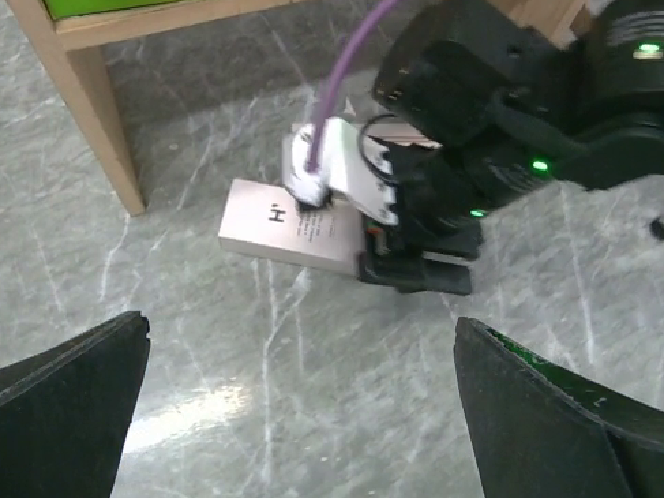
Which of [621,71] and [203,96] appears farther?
[203,96]

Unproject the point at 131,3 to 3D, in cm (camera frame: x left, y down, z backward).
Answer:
(10.7, -13.1, -28.5)

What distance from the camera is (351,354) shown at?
0.448 meters

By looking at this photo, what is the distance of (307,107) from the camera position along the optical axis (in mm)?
540

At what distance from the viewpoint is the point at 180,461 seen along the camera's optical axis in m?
0.404

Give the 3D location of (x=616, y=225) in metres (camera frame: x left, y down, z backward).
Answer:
(-0.276, -0.022, -0.520)

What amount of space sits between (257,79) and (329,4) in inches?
5.15

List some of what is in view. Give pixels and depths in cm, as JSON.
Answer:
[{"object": "shelf", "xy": [78, 97], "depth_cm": 32.7}]

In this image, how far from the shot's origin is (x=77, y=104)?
0.332 metres

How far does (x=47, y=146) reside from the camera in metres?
0.496

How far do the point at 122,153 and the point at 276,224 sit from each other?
0.455 feet

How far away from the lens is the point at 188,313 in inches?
17.66

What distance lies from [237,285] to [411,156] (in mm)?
189

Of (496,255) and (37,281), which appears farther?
(496,255)

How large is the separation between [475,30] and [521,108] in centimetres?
4.3

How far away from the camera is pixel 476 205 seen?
32.4 centimetres

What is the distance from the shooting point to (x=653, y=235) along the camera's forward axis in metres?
0.520
